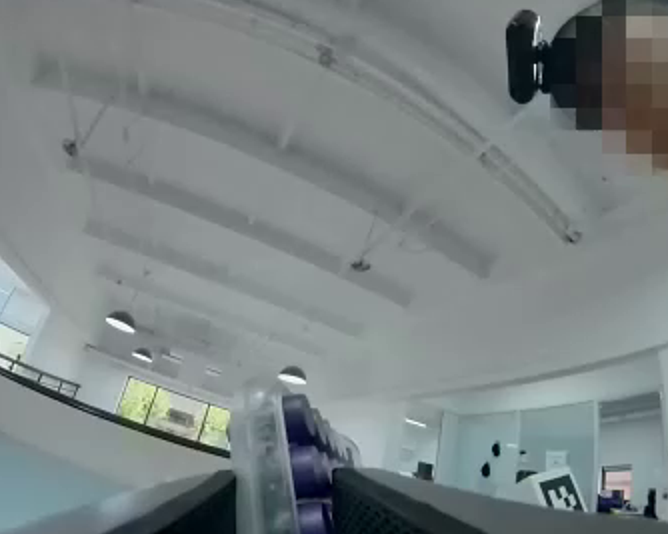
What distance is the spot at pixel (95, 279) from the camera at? 203.7 in.
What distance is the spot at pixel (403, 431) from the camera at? 169.0 in.
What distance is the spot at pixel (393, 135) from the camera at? 102.2 in.
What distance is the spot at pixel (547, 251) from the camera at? 121.7 in.
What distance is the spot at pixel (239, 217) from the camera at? 153.6 in.
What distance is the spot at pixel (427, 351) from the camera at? 165.0 in.
